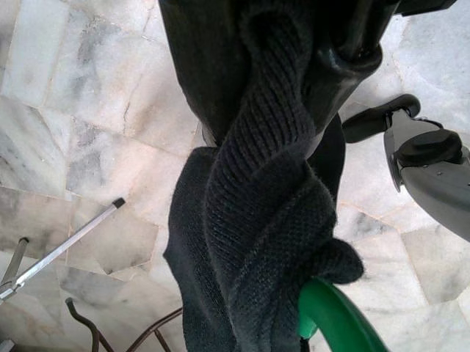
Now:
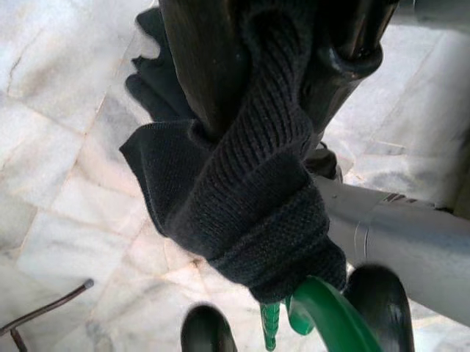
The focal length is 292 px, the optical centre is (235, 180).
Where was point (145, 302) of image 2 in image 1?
hidden
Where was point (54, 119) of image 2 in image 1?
[161, 148]
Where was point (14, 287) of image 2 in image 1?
[150, 294]
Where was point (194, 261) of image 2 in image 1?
hidden
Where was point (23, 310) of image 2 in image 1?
[160, 313]
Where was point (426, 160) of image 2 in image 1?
out of view
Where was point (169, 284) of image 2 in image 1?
hidden
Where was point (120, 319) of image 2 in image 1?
hidden
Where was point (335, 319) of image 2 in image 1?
on the gripper
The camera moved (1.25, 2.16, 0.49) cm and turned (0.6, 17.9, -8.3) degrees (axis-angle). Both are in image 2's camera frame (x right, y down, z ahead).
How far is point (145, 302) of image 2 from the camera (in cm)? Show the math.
In image 1: hidden, so can't triangulate
Estimated depth ≈ 100.8 cm
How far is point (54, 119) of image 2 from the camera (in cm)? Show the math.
In image 1: (161, 148)
Lens distortion: small
With the camera's turn undone = (161, 148) rotated by (-0.6, -17.9, 8.3) degrees = (59, 128)
Disparity in y = 128 - 119 = 9 px, too small to triangulate
Estimated depth ≈ 70.8 cm
